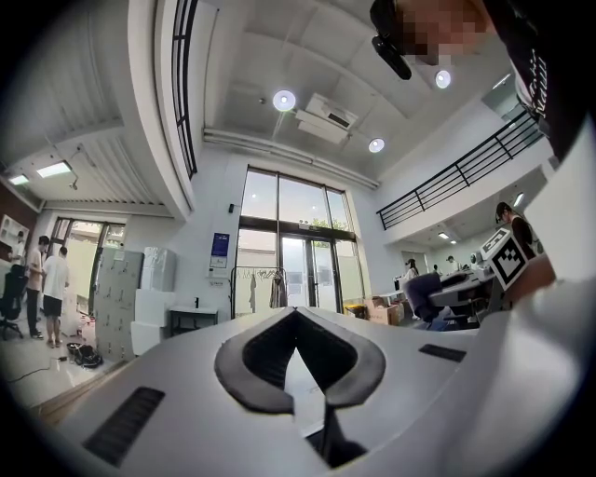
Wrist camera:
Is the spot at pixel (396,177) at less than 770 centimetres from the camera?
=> Yes
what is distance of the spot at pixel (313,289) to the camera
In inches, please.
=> Approx. 122.0 inches
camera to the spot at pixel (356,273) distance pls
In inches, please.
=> Approx. 146.4 inches
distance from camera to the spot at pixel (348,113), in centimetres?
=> Approx. 274.3 centimetres
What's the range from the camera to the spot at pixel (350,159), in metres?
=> Approx. 4.868 metres
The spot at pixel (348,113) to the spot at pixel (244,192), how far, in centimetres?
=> Approx. 335.4 centimetres
